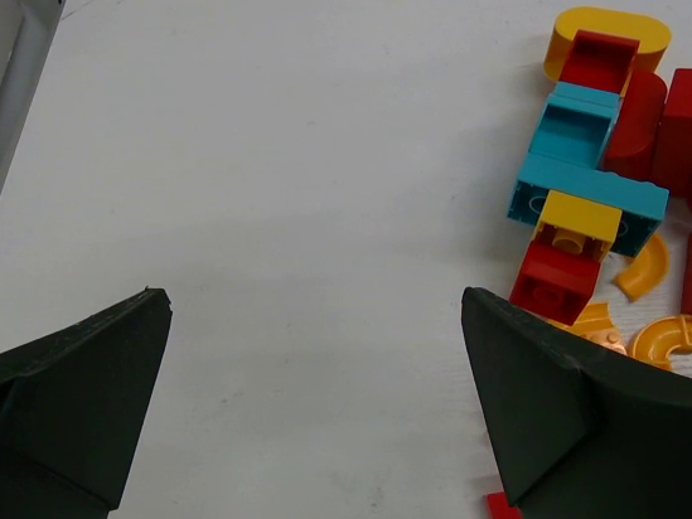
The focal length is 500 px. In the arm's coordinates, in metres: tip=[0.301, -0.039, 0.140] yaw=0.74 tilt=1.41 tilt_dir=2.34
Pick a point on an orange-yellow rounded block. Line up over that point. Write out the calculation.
Orange-yellow rounded block: at (649, 30)
Spot straight below the gripper: (367, 393)
Error right in the picture ~ 0.177 m
Error up in the picture ~ 0.184 m
Picture right, in the arm's axes = (cos(yaw), sin(yaw)) = (cos(0.74), sin(0.74)) = (0.738, 0.674)
Picture up, in the arm's axes = (-sin(yaw), cos(yaw)) = (-0.674, 0.738)
Move = error right * picture right + error up * picture up = 0.177 * (0.738, 0.674) + 0.184 * (-0.674, 0.738) = (0.007, 0.255) m
Goal = tip + move = (0.301, -0.039) + (0.007, 0.255) = (0.308, 0.216) m
Length of the move = sqrt(0.007**2 + 0.255**2) = 0.255 m
Already lined up (within 0.02 m)? 0.255 >= 0.02, so no
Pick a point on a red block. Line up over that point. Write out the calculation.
Red block: at (555, 287)
Spot straight below the gripper: (367, 393)
Error right in the picture ~ 0.092 m
Error up in the picture ~ 0.032 m
Picture right, in the arm's axes = (cos(yaw), sin(yaw)) = (cos(0.74), sin(0.74)) = (0.738, 0.674)
Picture up, in the arm's axes = (-sin(yaw), cos(yaw)) = (-0.674, 0.738)
Move = error right * picture right + error up * picture up = 0.092 * (0.738, 0.674) + 0.032 * (-0.674, 0.738) = (0.046, 0.086) m
Goal = tip + move = (0.301, -0.039) + (0.046, 0.086) = (0.347, 0.047) m
Length of the move = sqrt(0.046**2 + 0.086**2) = 0.098 m
Already lined up (within 0.02 m)? 0.098 >= 0.02, so no
